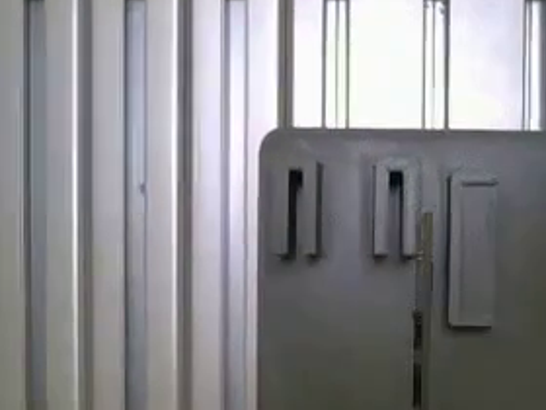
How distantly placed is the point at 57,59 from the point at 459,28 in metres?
0.160

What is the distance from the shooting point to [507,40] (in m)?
0.306

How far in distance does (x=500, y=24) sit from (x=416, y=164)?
0.071 m

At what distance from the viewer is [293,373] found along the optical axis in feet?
0.959

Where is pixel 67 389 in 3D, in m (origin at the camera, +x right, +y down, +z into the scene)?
(-0.082, 0.074, 0.309)

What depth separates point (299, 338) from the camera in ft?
0.963

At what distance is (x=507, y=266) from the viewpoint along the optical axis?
0.287 metres

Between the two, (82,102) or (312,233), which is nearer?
(312,233)

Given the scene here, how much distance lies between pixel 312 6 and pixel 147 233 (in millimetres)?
111

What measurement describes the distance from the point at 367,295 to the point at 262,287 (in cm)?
4.1

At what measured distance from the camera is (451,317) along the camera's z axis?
279 millimetres

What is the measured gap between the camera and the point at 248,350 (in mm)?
302

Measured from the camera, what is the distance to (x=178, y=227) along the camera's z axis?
0.313m

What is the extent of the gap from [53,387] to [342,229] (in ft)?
0.431

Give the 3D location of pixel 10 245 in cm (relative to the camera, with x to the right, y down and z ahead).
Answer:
(-10.4, 1.7, 31.9)

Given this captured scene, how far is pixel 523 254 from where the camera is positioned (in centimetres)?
28.7

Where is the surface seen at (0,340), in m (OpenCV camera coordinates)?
(-0.108, 0.055, 0.315)

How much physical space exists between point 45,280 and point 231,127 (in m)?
0.096

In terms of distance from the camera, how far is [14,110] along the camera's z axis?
1.069 ft

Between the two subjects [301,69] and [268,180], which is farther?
[301,69]
